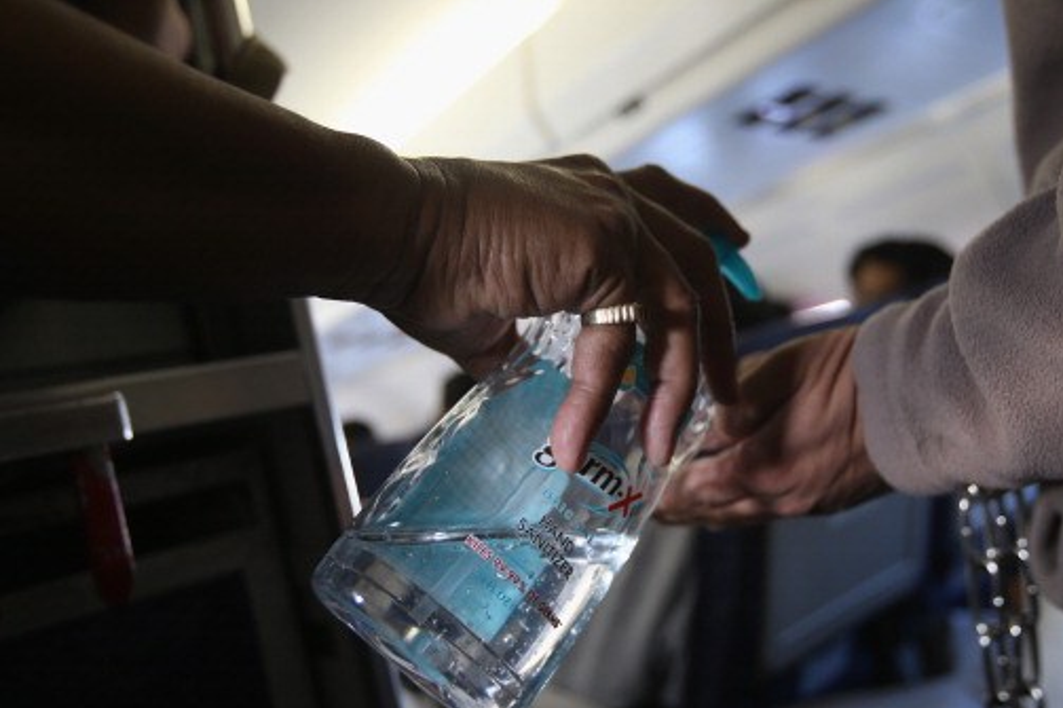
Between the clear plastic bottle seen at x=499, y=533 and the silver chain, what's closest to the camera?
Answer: Looks like the clear plastic bottle.
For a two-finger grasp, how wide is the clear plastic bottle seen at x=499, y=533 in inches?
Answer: Something like 3.4 inches.
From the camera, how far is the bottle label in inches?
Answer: 15.1 inches.
